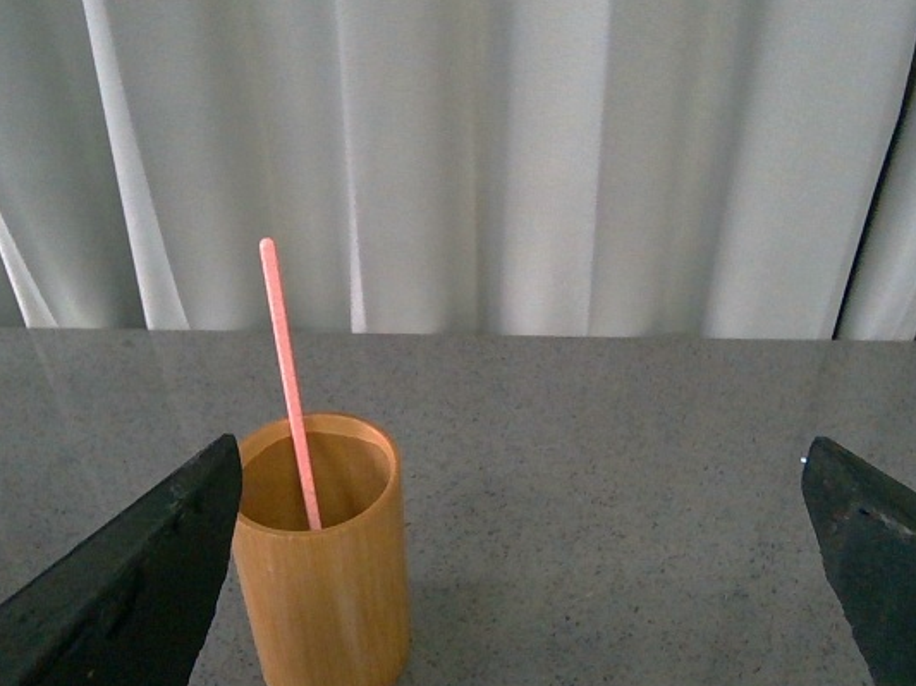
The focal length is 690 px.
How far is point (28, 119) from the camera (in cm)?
56.7
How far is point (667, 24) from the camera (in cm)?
51.0
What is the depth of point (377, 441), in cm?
32.9
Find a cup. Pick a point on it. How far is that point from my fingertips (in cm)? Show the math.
Where the fingertips would meet: pixel (506, 454), depth: about 10.0 cm
Cup: pixel (323, 592), depth: about 29.2 cm
Ahead = object depth - fingertip depth = 29.2 - 10.0 = 19.2 cm
Right of the fingertips: about -6.3 cm
Down from the fingertips: about 10.2 cm
Straight-line distance = sqrt(ahead^2 + right^2 + down^2) = sqrt(19.2^2 + (-6.3)^2 + 10.2^2) = 22.6 cm
